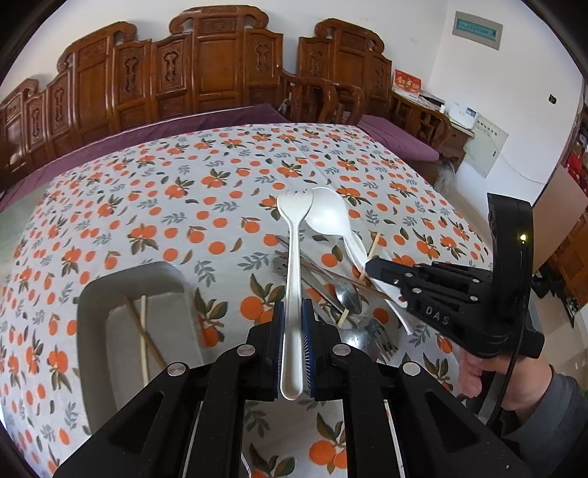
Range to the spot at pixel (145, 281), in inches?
The spot at pixel (145, 281) sits about 7.6 in away.

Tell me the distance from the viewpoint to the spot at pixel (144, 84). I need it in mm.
Roughly 716 mm from the viewpoint.

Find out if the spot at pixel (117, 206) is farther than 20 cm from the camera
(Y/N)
Y

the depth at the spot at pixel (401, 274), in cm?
I'd say 18.5 cm.

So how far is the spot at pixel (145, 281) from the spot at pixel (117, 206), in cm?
They're about 21.7 cm apart.

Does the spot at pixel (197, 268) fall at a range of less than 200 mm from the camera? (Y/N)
N

